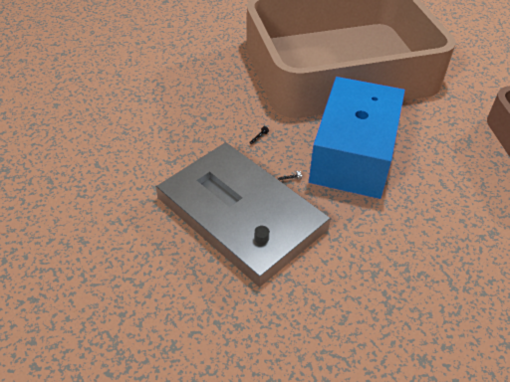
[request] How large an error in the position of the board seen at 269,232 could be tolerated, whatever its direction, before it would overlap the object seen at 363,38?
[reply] 2.8 inches
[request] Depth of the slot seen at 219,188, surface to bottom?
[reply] 0.3 inches
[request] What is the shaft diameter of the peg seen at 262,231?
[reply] 0.4 inches
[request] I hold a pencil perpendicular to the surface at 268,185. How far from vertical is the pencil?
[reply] 0 deg
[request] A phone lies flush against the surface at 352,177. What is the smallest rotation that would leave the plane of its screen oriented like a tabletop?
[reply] 90 deg
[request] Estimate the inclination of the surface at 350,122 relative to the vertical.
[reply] 90 deg
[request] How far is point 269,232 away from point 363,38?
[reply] 11.6 inches
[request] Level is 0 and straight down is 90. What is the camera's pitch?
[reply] 48 deg
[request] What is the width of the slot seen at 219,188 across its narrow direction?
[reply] 0.5 inches
